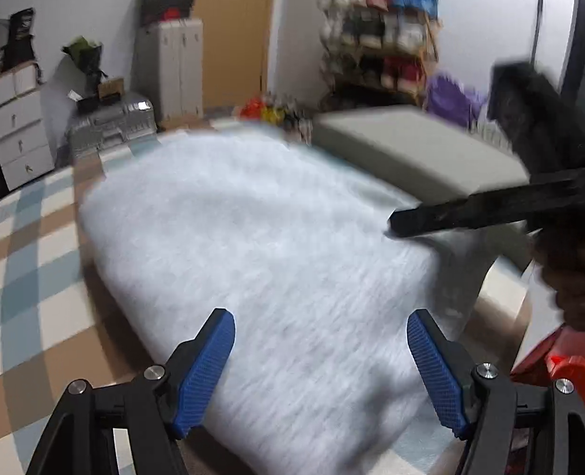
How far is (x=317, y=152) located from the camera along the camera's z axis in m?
0.507

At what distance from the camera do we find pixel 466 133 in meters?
0.584

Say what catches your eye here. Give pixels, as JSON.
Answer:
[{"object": "grey garment", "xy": [273, 277]}, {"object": "checked bedspread", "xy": [13, 258]}]

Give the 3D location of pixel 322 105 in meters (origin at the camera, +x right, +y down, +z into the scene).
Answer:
(0.173, -0.819, 1.673)

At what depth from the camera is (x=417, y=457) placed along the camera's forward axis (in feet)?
0.469

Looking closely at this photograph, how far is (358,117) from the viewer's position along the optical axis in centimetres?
54.2

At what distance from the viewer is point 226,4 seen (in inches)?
64.02

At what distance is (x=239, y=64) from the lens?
2014 millimetres

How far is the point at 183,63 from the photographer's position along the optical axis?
135.2 centimetres

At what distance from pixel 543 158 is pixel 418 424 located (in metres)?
0.206

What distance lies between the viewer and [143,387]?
0.220 ft

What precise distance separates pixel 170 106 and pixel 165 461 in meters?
1.757

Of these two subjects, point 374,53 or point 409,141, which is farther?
point 374,53

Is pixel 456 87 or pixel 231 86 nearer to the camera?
pixel 456 87

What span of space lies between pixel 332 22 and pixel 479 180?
1447mm

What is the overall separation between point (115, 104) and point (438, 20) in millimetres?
1720

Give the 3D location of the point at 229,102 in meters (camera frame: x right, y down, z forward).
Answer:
(-0.534, -1.091, 2.161)

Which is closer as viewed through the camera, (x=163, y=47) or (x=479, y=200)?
(x=479, y=200)
